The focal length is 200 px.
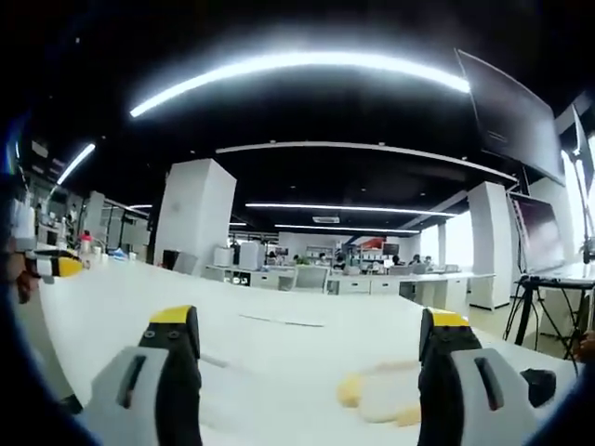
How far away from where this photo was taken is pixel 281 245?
17.508ft

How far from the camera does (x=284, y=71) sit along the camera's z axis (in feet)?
5.167

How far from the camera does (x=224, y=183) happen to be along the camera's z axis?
354.5 centimetres

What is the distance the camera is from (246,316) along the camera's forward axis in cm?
55.6

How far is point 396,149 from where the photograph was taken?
101.63 inches

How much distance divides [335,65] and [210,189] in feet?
8.992

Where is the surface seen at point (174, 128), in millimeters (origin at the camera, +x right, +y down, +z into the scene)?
(-2151, -1553, 2296)

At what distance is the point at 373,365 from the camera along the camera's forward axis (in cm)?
27.9

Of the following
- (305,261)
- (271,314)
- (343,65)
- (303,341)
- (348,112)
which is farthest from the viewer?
(305,261)

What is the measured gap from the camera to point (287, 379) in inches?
9.27

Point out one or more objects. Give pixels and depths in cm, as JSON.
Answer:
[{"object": "white table", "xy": [279, 353], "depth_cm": 33.1}]

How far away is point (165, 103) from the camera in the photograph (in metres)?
1.739

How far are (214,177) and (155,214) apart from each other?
1.502m

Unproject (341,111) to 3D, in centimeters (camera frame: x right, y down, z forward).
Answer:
(40.9, -143.5, 212.8)

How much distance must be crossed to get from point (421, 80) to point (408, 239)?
14.590 feet

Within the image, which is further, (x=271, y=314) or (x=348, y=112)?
(x=348, y=112)

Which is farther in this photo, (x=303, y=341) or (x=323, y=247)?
(x=323, y=247)

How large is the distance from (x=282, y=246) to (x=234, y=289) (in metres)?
4.334
